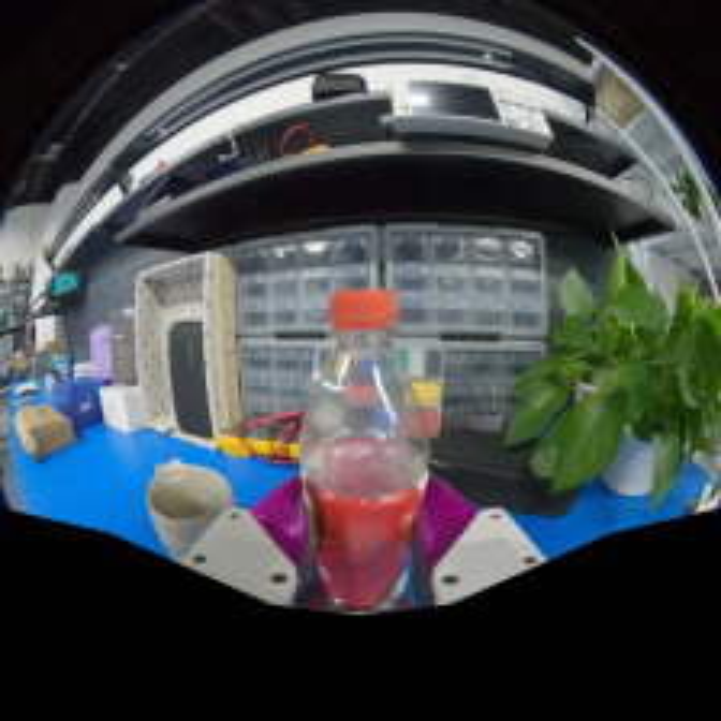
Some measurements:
What's the depth to the bottle near column 365, row 452? Measure in cm.
9.4
Find the distance between the spot at column 223, row 259 and the camera. Measure in cm.
44.0
At what distance from the camera does the cup near column 188, row 503 appear? Measure in cm.
18.6
